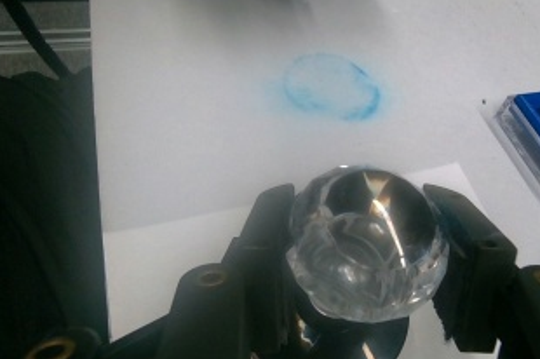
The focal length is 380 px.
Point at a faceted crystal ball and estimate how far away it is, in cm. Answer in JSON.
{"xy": [351, 248], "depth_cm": 8.1}
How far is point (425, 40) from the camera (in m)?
0.220
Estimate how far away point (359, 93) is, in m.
0.188
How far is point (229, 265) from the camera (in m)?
0.076
